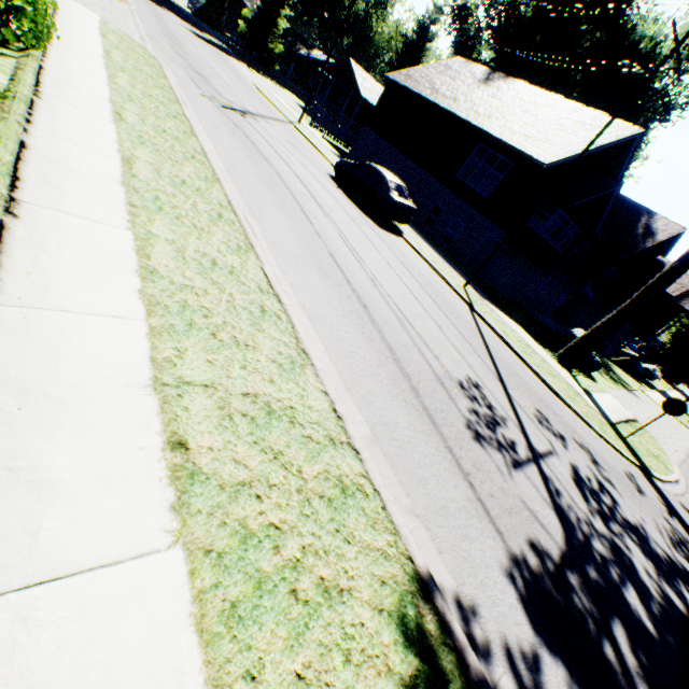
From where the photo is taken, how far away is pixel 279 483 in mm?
3045

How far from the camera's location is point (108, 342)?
10.3 ft

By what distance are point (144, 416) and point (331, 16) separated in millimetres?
87686

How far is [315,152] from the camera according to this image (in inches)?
787

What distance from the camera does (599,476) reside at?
7488 millimetres

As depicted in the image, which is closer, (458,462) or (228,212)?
(458,462)

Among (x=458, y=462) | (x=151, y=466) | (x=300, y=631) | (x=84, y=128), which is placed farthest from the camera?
(x=84, y=128)

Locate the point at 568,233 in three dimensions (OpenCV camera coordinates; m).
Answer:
(14.00, -6.95, 21.48)

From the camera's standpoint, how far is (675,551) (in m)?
6.81

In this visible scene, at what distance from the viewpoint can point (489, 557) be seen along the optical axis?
3.96 metres

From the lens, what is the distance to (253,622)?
2221 mm

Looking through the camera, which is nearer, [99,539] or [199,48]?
[99,539]

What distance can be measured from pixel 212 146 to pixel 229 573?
10.6m

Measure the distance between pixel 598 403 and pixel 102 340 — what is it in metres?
14.6

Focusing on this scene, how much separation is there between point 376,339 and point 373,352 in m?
0.50

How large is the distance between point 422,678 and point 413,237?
16036mm

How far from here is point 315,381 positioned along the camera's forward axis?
438 centimetres

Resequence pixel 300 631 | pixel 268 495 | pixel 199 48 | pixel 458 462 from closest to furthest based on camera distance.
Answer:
pixel 300 631 < pixel 268 495 < pixel 458 462 < pixel 199 48

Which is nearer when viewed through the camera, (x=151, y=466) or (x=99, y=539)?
(x=99, y=539)

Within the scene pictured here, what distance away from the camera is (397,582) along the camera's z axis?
2.97 m

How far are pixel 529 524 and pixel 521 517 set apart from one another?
0.13 m

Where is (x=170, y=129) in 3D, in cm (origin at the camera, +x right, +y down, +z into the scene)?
(-424, -524, 841)

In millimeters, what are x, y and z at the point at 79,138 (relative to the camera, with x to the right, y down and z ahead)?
(-4327, -3362, 5617)
